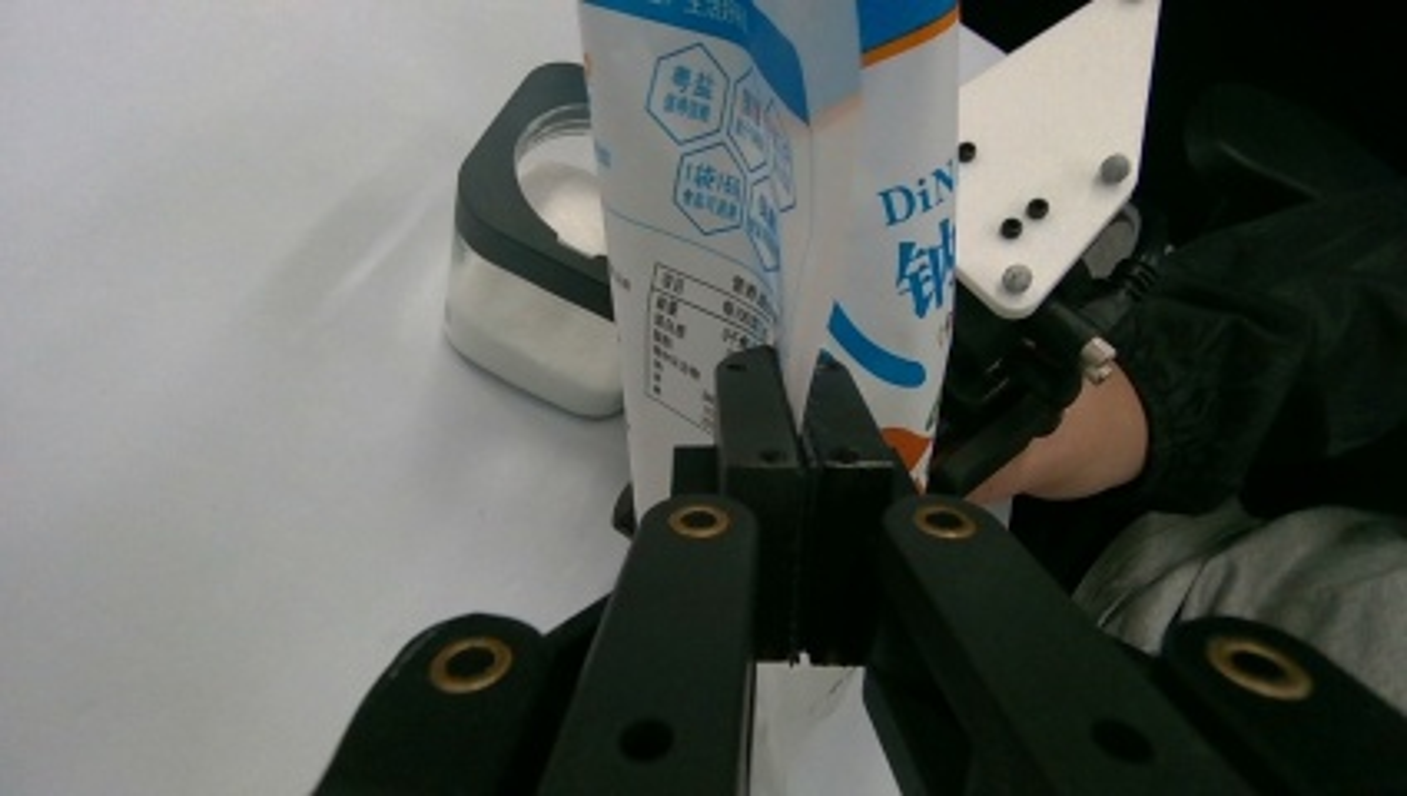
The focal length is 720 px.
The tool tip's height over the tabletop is 14.4 cm.
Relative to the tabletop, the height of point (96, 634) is 0.0 cm.
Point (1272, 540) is 2.0 cm above the tabletop.
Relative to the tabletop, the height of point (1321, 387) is 9.7 cm.
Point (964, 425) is 9.2 cm above the tabletop.
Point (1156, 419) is 7.6 cm above the tabletop.
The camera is 23.5 cm above the tabletop.
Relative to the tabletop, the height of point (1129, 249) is 14.2 cm.
